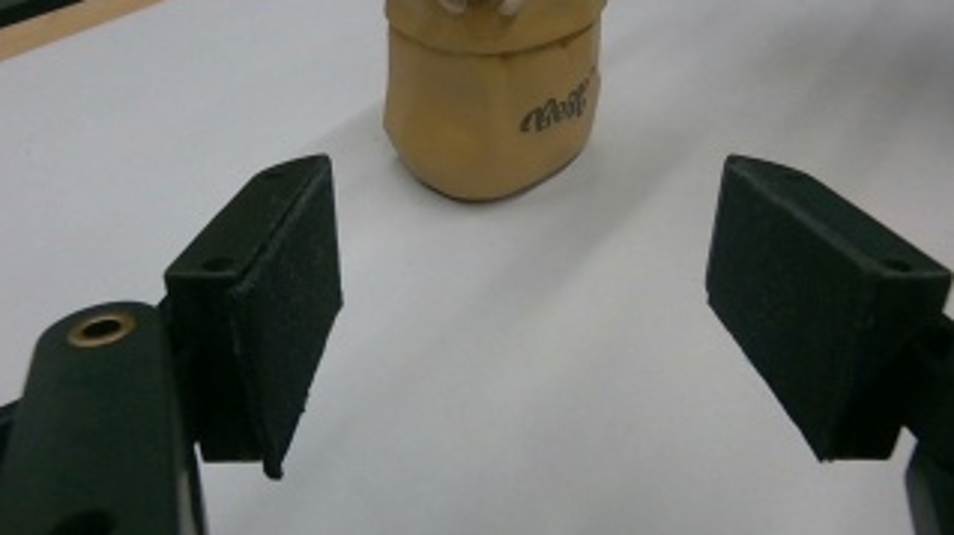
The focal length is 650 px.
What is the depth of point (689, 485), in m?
0.163
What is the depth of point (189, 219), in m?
0.247
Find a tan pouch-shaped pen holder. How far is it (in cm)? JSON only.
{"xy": [491, 94], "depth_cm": 21.7}
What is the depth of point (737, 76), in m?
0.312
